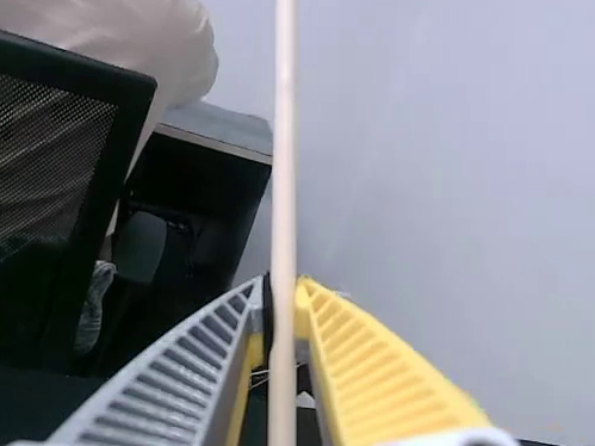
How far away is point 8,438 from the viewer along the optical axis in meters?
0.383

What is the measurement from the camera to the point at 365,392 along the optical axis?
0.094 meters

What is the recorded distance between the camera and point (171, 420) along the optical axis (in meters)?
0.087

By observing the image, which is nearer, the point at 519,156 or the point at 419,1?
the point at 519,156

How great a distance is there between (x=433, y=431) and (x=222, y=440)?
0.120ft

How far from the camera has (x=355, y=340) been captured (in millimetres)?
107

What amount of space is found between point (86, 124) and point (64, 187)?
7.6 cm

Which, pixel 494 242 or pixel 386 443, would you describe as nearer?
pixel 386 443

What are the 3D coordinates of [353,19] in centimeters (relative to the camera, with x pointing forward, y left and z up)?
(150.5, -15.9, 57.5)

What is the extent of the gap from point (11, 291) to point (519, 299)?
81.6cm

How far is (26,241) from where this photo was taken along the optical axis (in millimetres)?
591

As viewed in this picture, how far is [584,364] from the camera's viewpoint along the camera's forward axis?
856 millimetres

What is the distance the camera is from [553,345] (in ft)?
2.990

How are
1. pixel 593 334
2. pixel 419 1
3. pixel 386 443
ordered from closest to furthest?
pixel 386 443 < pixel 593 334 < pixel 419 1

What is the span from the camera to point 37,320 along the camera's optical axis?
2.110 ft

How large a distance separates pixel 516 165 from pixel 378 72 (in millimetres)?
626

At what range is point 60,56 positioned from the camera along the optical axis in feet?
1.634

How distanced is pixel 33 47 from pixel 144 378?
19.05 inches

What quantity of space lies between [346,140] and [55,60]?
119.1 centimetres

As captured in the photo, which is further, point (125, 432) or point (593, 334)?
point (593, 334)

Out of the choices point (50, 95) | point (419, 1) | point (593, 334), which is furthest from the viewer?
point (419, 1)

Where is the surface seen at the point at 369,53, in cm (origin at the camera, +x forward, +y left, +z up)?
(153.6, -20.6, 49.0)

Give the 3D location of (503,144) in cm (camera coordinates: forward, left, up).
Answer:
(110.2, -42.3, 16.0)
